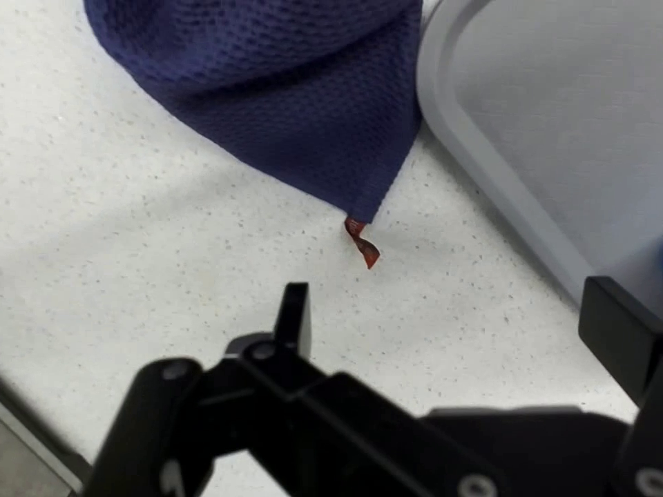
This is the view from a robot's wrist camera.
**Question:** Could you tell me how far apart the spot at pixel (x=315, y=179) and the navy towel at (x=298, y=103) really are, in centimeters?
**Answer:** ~5.5cm

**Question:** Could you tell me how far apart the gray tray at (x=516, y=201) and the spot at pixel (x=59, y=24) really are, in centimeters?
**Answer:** ~27.8cm

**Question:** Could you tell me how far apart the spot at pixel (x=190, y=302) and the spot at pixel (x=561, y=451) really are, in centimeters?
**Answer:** ~31.9cm

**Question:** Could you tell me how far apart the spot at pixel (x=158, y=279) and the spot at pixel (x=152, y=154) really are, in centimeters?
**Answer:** ~9.2cm

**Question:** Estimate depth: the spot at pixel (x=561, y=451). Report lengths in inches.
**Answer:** ~3.2in

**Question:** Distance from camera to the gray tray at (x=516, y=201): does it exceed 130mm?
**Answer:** yep

